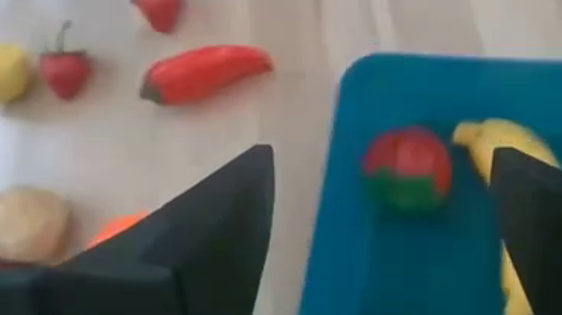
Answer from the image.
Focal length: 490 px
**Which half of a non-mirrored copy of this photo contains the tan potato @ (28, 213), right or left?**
left

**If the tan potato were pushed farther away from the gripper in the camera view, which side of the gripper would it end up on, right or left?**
left

